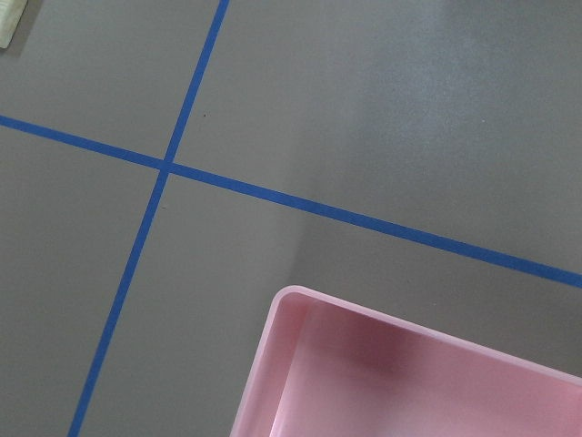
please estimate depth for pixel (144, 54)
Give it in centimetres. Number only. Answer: 42.8
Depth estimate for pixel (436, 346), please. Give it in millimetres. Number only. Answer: 335
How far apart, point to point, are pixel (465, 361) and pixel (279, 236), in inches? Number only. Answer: 7.1
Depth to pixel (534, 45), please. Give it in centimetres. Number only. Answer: 35.7
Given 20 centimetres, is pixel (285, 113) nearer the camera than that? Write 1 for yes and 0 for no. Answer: 0
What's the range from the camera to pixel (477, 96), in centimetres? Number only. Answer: 35.9
